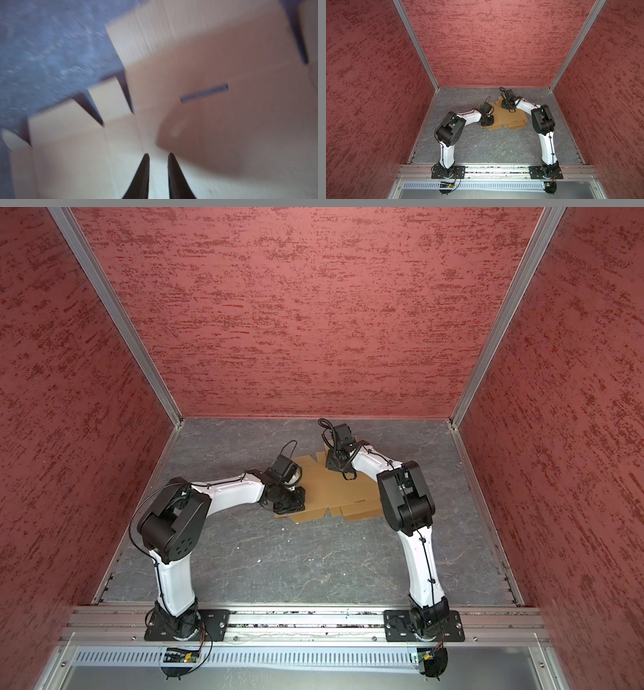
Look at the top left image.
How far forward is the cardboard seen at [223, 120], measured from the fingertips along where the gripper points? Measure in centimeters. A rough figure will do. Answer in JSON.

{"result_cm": 2}

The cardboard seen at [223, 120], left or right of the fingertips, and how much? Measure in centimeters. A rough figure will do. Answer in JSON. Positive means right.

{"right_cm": 6}

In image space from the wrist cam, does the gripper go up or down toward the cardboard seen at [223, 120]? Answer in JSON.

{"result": "up"}

